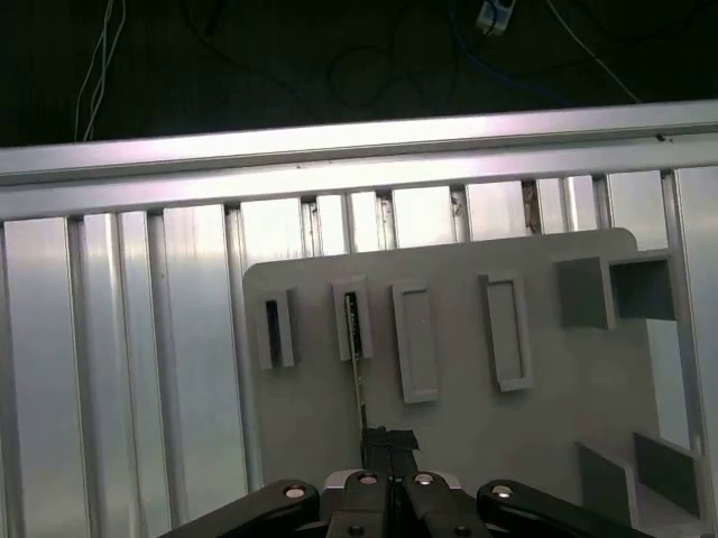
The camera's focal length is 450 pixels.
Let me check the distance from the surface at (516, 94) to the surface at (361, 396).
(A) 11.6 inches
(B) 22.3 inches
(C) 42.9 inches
C

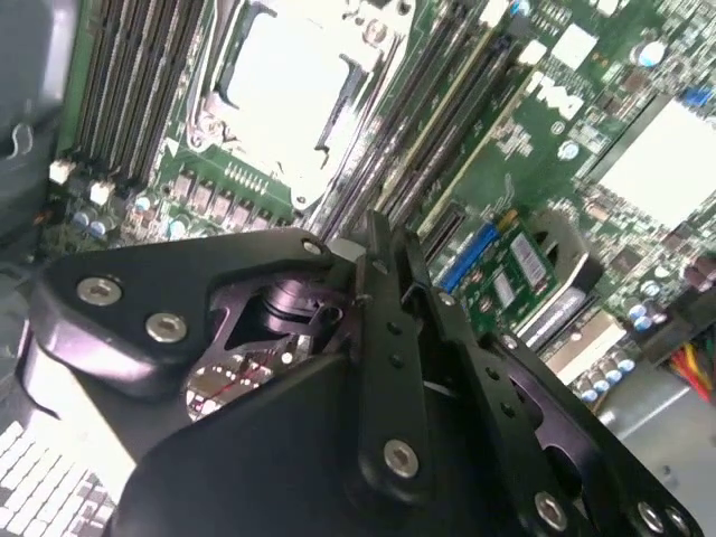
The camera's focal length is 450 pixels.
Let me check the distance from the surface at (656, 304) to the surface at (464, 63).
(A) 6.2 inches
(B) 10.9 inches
A

